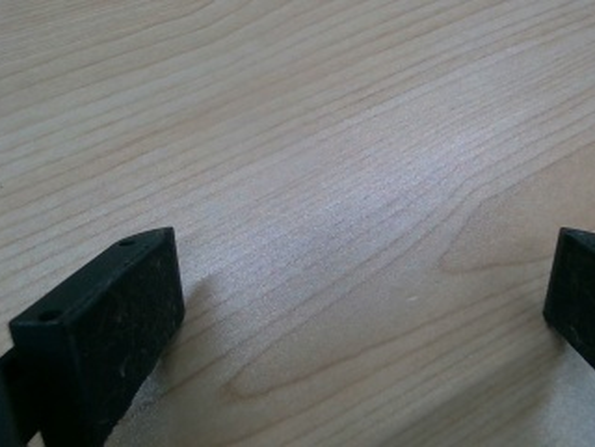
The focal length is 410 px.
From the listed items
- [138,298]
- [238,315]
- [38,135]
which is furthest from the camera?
[38,135]

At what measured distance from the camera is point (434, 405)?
0.292 ft

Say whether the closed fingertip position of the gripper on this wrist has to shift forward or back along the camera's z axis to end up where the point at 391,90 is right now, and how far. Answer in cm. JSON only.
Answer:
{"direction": "forward", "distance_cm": 1.9}

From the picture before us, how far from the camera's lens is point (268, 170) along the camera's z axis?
120mm

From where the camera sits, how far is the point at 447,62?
0.136 meters

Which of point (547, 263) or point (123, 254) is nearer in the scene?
point (123, 254)

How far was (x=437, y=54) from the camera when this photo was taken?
0.453 feet

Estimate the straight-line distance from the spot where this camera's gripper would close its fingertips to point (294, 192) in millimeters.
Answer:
24

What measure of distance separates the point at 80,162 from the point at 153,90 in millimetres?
33

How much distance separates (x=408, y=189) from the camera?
115 mm

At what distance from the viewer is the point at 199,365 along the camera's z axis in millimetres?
96

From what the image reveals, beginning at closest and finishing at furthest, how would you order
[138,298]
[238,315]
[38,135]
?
[138,298] → [238,315] → [38,135]

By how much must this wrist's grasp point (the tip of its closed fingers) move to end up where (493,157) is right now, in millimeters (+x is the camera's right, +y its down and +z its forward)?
(42, -27, 5)

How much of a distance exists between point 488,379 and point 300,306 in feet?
0.155

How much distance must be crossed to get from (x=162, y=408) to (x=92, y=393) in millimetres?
34

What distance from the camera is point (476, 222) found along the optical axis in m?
0.108

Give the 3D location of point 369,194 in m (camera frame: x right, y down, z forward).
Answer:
(0.021, -0.008, 0.115)

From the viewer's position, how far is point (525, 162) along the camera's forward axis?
0.382ft

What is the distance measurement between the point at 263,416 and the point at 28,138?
0.110 meters

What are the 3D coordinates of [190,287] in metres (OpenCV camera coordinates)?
(-0.027, 0.016, 0.105)

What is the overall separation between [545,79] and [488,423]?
111 millimetres

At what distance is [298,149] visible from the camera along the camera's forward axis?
0.123 metres

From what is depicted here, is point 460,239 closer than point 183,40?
Yes

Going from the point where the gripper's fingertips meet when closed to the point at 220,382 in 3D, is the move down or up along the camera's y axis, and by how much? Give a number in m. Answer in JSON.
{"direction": "down", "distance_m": 0.029}

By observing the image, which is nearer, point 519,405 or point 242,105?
point 519,405

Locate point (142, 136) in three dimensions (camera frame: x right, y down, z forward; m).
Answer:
(-0.048, -0.027, 0.128)

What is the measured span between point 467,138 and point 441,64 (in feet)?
0.106
